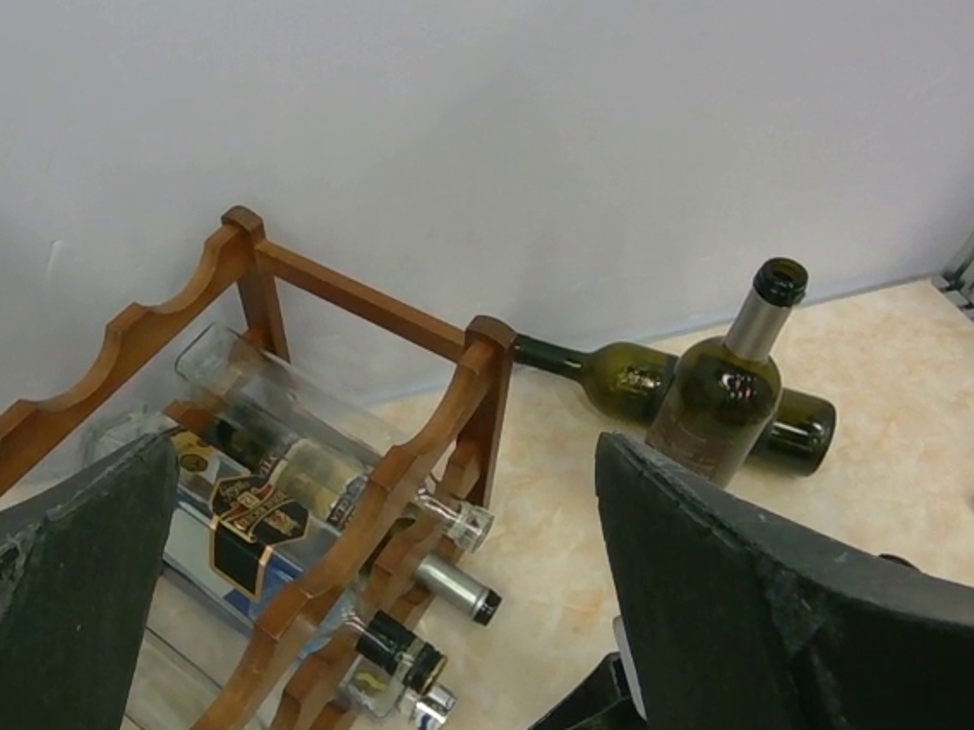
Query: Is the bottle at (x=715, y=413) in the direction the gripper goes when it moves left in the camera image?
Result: no
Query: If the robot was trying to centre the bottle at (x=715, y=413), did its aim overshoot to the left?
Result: yes
